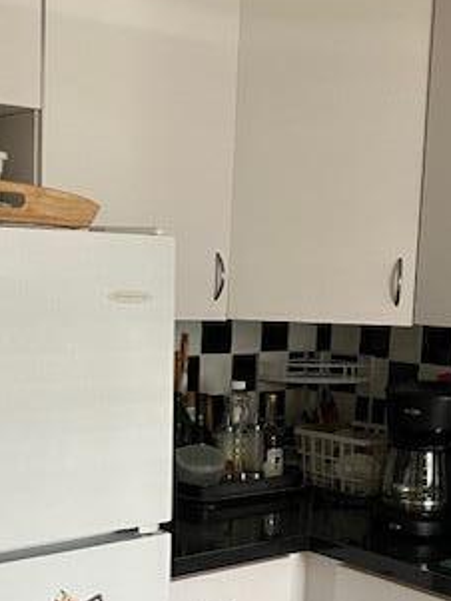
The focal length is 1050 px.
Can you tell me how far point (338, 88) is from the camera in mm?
2337

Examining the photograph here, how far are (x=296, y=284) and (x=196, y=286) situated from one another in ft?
0.75

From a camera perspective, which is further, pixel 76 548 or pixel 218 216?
pixel 218 216

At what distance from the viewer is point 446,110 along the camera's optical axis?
230 centimetres

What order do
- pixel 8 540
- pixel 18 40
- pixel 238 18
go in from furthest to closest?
1. pixel 238 18
2. pixel 18 40
3. pixel 8 540

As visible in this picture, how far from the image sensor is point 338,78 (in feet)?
7.67

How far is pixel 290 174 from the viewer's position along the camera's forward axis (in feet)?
7.69

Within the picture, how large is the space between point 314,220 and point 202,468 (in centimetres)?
60

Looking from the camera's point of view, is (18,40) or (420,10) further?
(420,10)

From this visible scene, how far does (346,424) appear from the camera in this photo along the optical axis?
107 inches

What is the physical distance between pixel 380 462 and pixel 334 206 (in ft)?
2.03

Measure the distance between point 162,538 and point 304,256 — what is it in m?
0.85

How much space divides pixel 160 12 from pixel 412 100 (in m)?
0.57

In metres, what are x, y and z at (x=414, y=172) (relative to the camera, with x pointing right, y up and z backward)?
(0.41, 0.27, -2.34)

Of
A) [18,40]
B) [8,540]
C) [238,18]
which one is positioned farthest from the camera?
[238,18]

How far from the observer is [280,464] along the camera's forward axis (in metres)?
2.53

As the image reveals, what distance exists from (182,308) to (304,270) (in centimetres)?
29

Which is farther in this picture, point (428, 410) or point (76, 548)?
point (428, 410)

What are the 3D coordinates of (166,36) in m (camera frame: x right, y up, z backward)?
(-0.12, 0.53, -2.20)

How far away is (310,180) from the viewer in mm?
2345

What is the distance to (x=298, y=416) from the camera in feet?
9.39

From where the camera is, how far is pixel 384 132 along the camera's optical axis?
7.67ft

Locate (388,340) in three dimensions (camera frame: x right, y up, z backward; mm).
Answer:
(429, -107, -2798)
